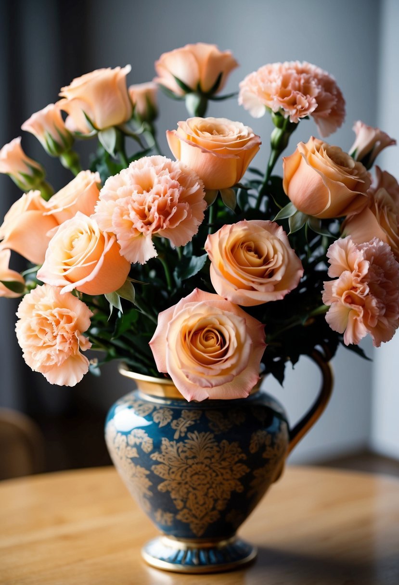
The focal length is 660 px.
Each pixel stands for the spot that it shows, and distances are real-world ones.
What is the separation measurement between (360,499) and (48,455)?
1.73 m

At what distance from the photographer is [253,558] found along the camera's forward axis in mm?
797

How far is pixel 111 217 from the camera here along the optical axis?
579 mm

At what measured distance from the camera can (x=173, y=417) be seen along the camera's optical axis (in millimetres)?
707

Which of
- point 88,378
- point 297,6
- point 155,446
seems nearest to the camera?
point 155,446

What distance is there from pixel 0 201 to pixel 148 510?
185 cm

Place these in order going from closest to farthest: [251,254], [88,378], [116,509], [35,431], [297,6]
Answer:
1. [251,254]
2. [116,509]
3. [35,431]
4. [297,6]
5. [88,378]

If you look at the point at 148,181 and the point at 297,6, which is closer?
the point at 148,181

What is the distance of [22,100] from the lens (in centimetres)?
251

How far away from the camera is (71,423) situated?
278 cm

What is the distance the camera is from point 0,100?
2.43 meters

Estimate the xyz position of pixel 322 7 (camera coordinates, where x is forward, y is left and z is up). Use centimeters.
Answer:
(237, -44, 102)

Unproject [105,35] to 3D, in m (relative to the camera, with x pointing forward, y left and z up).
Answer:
(2.56, 0.37, 1.00)

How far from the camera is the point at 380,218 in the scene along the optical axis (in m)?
0.64

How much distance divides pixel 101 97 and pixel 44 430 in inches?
86.3

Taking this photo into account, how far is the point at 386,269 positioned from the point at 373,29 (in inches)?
88.2

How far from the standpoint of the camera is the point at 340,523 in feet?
3.00

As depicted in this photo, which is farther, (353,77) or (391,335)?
(353,77)

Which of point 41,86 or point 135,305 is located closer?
point 135,305

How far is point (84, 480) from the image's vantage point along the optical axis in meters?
1.10

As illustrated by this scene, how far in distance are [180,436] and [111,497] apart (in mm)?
383

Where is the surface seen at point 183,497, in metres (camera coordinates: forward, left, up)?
(0.72, 0.02, -0.22)

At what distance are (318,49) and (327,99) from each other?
1843 millimetres
